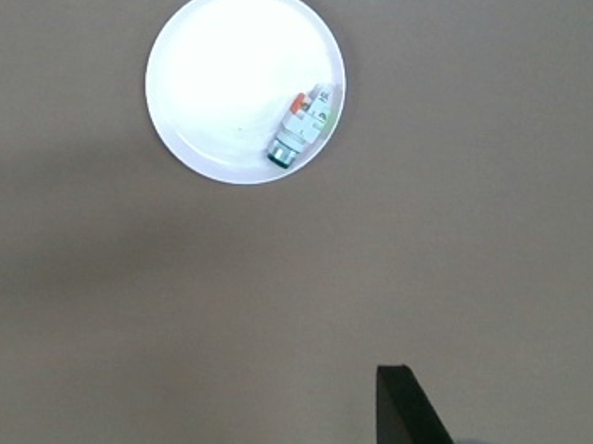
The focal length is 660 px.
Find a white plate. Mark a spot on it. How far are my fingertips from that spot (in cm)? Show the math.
Where the fingertips would meet: at (183, 380), depth ≈ 16.4 cm
White plate: at (244, 48), depth ≈ 61.2 cm
Ahead = object depth - fingertip depth = 61.2 - 16.4 = 44.8 cm
Right of the fingertips ≈ 2.7 cm
Down from the fingertips ≈ -14.8 cm
Straight-line distance = √(ahead² + right² + down²) = √(44.8² + 2.7² + (-14.8)²) = 47.3 cm
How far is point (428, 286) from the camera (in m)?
0.65
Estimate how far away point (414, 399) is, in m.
0.13
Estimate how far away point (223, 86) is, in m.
0.62
